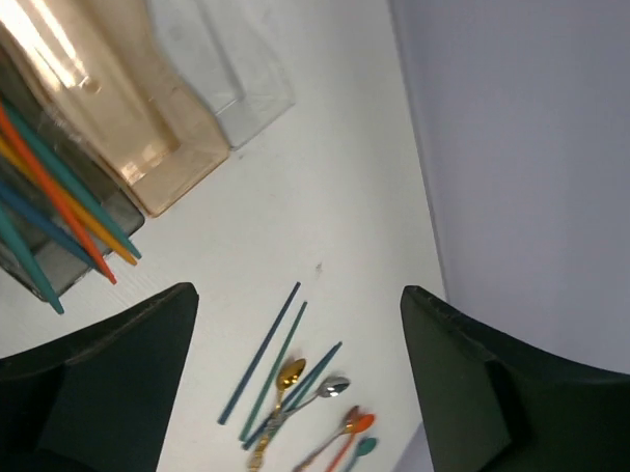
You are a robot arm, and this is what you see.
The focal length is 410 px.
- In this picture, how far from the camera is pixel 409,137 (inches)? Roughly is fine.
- 24 inches
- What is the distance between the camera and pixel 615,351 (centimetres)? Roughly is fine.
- 68 centimetres
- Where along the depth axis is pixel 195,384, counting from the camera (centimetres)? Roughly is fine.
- 42 centimetres
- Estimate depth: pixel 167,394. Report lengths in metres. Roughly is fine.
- 0.12 metres
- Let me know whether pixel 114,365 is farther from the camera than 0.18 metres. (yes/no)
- no
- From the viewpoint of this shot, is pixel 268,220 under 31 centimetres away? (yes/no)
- no
